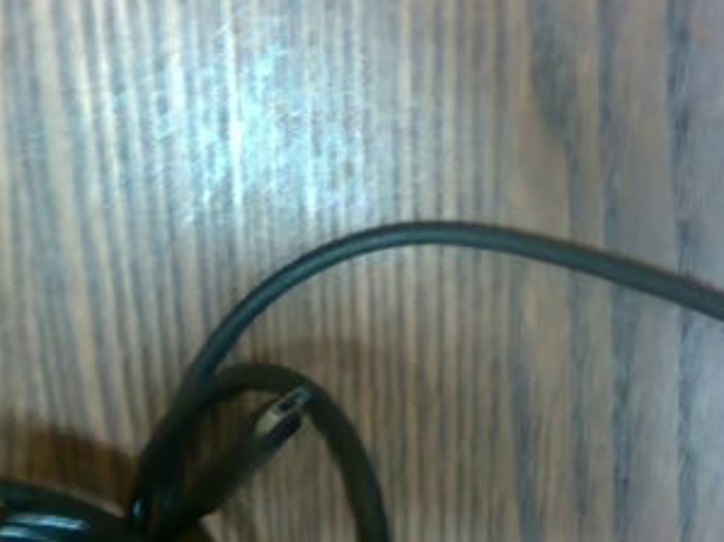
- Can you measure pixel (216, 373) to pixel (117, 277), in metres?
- I'd say 0.028m.
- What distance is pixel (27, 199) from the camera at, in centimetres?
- About 14.9cm from the camera.
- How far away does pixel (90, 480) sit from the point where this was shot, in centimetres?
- Somewhere near 15.8cm.
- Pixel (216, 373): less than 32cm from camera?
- Yes.
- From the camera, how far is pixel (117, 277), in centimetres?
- About 15.1cm from the camera.
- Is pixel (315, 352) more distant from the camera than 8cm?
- Yes.
